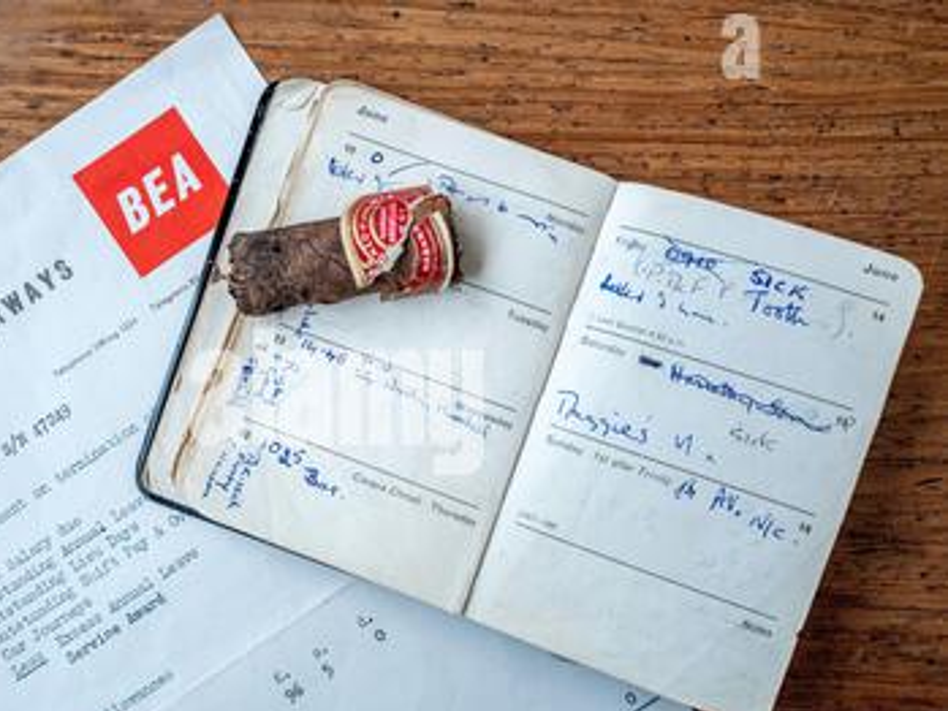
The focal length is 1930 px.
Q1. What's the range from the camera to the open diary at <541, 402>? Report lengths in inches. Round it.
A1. 16

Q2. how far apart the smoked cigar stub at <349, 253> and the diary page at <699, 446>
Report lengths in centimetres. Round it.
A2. 8

